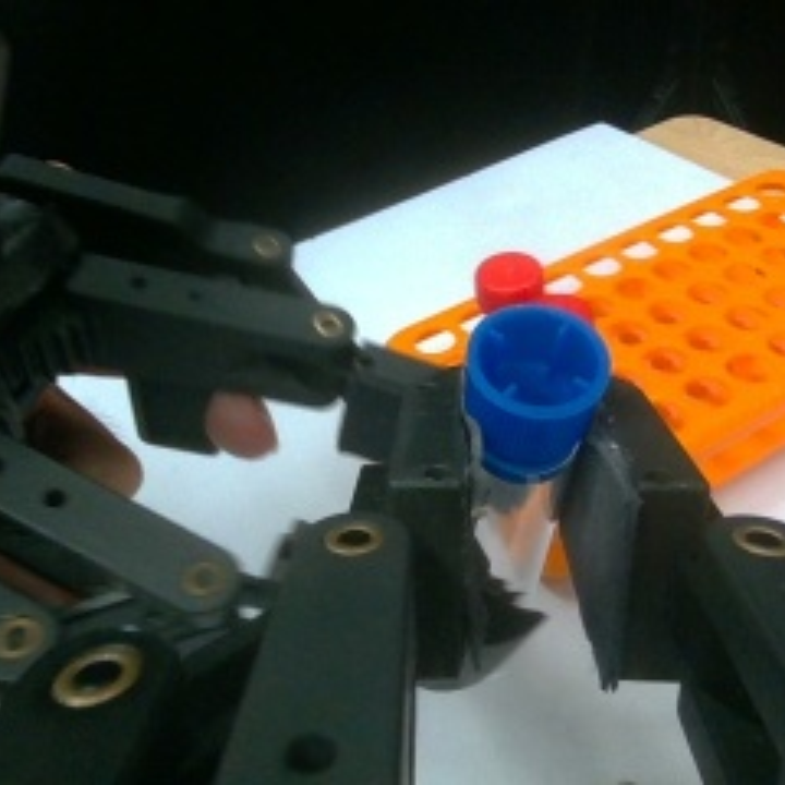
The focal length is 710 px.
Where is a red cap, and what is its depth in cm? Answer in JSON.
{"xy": [508, 282], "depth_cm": 20.6}
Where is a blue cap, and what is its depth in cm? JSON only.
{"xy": [538, 351], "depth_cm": 7.6}
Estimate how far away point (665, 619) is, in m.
0.073
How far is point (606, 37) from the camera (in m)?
1.363
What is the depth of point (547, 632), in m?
0.253
